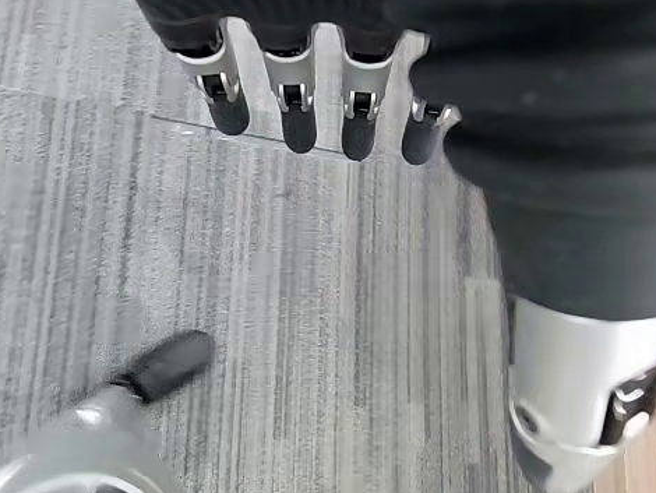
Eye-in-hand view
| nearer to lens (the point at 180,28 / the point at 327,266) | the point at 180,28 |
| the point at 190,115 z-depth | 22.6 inches |
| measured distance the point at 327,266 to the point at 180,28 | 20.7 inches |
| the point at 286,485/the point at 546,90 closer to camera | the point at 546,90 |
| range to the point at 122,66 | 21.8 inches |
